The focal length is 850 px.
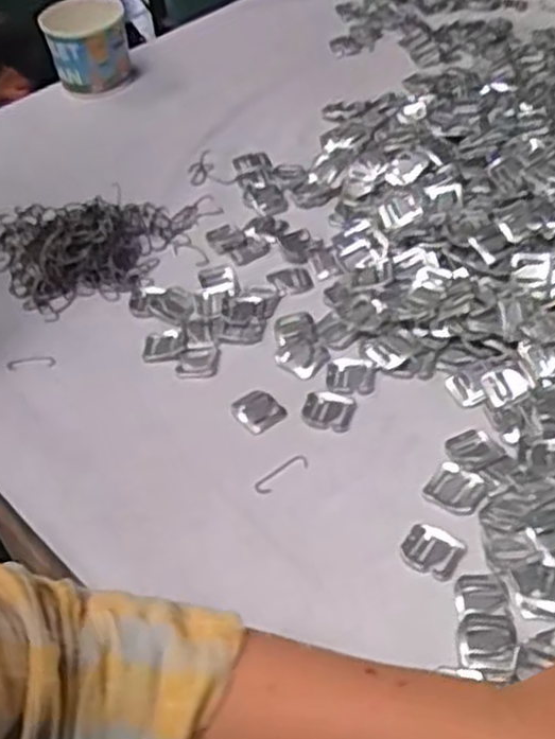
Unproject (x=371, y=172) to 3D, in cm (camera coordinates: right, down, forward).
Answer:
(8.6, -17.7, 79.0)

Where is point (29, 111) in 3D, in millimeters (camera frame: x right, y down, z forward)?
(-268, -276, 950)

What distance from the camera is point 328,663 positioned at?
1.146 feet

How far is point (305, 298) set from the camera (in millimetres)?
697

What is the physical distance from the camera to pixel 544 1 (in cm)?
103.6

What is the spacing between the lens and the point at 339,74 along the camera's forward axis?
96.8cm

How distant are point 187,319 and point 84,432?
0.451 ft

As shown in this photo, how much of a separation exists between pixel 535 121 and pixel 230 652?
595mm

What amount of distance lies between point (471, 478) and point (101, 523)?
245 millimetres

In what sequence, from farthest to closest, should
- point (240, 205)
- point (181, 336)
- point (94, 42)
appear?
point (94, 42) → point (240, 205) → point (181, 336)

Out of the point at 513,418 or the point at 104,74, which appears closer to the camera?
the point at 513,418

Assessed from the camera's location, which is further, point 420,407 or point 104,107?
point 104,107

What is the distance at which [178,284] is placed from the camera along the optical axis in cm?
71.8

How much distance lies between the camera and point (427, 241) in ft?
2.29

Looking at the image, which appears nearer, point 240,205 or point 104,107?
point 240,205

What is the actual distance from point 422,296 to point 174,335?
195mm

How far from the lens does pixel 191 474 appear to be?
0.58m

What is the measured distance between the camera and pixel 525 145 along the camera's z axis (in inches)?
28.16

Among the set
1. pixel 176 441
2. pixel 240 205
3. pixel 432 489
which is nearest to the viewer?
pixel 432 489

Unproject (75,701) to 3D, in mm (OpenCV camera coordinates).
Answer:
(-79, 130, 326)

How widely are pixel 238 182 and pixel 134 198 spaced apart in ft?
0.32

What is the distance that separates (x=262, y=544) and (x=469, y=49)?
0.66 m

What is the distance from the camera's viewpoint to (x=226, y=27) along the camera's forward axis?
1.06 m
